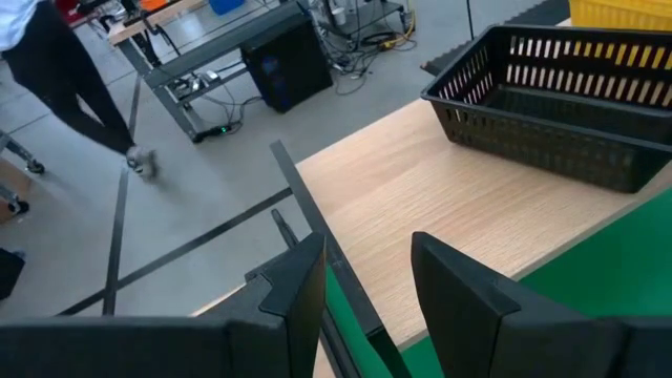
the spot at [359, 58] distance to camera: 2.76 meters.
far object the spot at [85, 247] vs the spot at [56, 215]: The spot at [56, 215].
the spot at [376, 69] depth (from camera): 2.56 meters.
range the spot at [164, 188] to the spot at [359, 58]: 1.80 meters.
